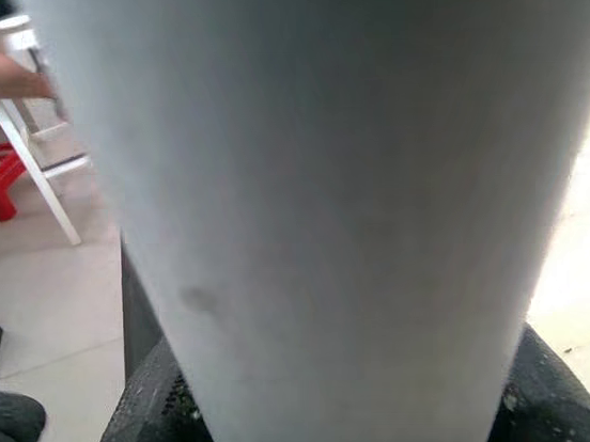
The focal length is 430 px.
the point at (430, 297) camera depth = 4.7 cm.
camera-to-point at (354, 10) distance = 3.3 cm.
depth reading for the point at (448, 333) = 5.0 cm.
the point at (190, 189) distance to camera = 4.2 cm.
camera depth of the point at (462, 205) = 4.1 cm.
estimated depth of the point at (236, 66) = 3.6 cm.
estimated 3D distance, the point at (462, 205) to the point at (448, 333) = 1.7 cm.
